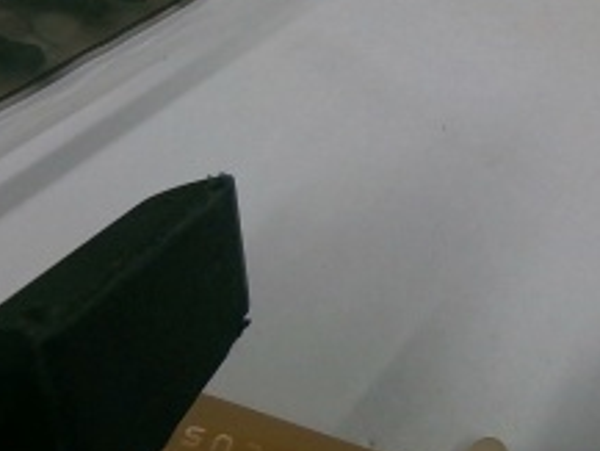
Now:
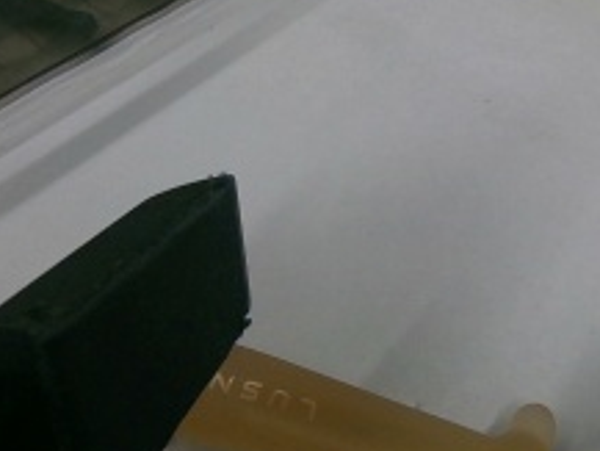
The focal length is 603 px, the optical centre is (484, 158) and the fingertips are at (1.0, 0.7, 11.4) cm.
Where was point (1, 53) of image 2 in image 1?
out of view
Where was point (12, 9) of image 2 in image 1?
out of view
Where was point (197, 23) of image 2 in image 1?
[150, 53]
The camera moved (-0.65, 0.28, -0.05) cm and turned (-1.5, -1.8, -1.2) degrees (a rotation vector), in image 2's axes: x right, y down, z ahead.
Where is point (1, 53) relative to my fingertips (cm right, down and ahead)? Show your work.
Match in image 1: out of view, so can't triangulate
Estimated depth ≈ 15.3 cm
Right of the camera = (x - centre x) * depth / focal length = (1 - 484) * 15.3 / 603 = -12.3 cm
Down from the camera = (y - centre y) * depth / focal length = (53 - 158) * 15.3 / 603 = -2.7 cm
Offset = (right, down, depth) - fingertips = (-12.3, -2.7, 15.3) - (1.0, 0.7, 11.4) = (-13.3, -3.4, 3.9) cm
Between the fingers? no
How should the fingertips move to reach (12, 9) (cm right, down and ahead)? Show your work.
Match in image 1: out of view, so can't triangulate
Estimated depth ≈ 14.9 cm
Right of the camera = (x - centre x) * depth / focal length = (12 - 484) * 14.9 / 603 = -11.7 cm
Down from the camera = (y - centre y) * depth / focal length = (9 - 158) * 14.9 / 603 = -3.7 cm
Offset = (right, down, depth) - fingertips = (-11.7, -3.7, 14.9) - (1.0, 0.7, 11.4) = (-12.7, -4.4, 3.5) cm
Between the fingers? no
